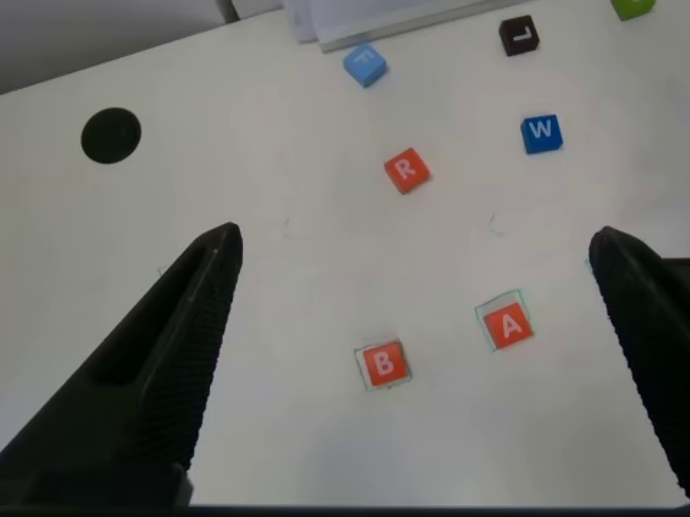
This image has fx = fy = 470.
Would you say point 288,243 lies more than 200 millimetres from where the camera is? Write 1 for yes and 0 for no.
1
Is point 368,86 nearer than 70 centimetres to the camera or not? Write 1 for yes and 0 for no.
1
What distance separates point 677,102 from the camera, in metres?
0.416 metres
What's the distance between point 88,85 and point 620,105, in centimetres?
51.9 centimetres
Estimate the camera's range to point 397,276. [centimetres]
40.7 centimetres
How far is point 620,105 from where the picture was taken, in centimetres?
42.1 centimetres
